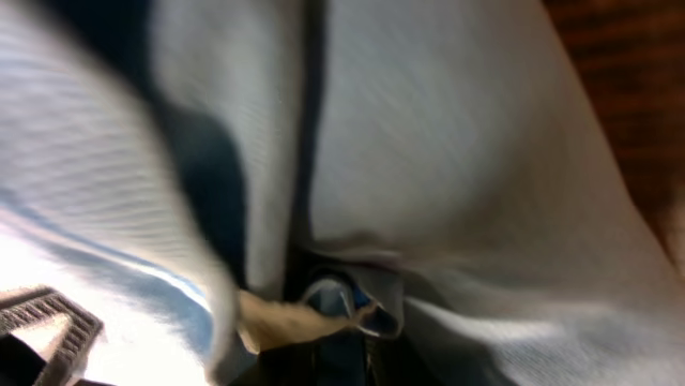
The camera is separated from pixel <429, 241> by 0.088m.
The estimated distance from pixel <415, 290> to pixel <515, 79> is 0.057m.
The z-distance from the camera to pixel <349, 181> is 0.084m.
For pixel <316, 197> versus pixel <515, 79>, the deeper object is pixel <316, 197>.
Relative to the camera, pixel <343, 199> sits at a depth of 0.086m.
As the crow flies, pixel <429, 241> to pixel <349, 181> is 0.025m.
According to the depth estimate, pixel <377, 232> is 0.089m from the camera.
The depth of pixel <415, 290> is 0.094m.
